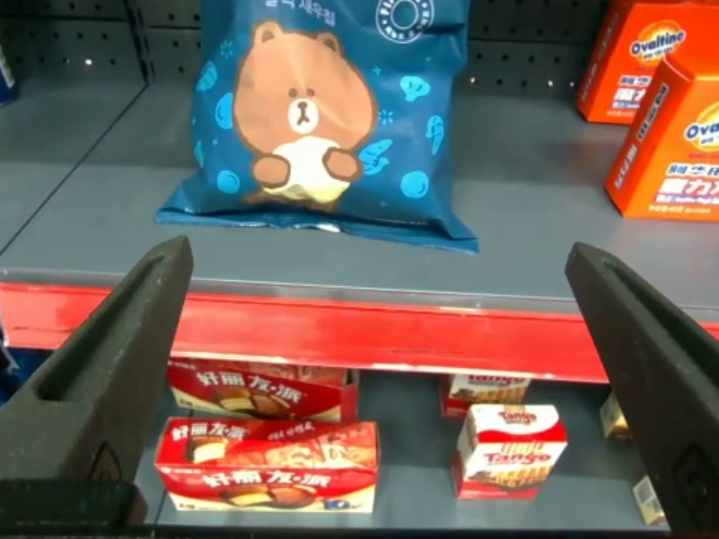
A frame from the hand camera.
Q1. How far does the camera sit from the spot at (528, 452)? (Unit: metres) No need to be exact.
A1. Close to 0.50 metres.

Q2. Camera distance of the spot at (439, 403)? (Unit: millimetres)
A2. It's about 636 millimetres away.

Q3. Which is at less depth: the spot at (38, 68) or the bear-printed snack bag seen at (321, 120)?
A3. The bear-printed snack bag seen at (321, 120) is nearer.

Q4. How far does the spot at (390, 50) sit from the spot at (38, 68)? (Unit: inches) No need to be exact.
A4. My estimate is 15 inches.

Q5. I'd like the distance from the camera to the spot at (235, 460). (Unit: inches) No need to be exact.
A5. It's roughly 19 inches from the lens.

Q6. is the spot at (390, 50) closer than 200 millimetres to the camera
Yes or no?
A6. No.

